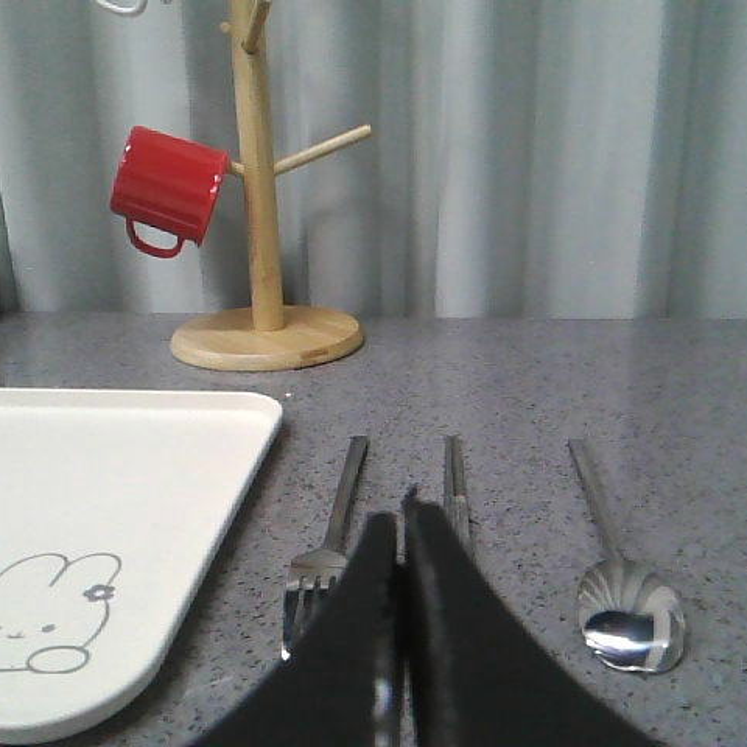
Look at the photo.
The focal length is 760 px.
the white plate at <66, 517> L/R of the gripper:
Left
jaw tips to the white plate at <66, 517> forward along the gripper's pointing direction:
21 cm
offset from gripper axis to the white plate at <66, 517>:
15 cm to the left and 12 cm down
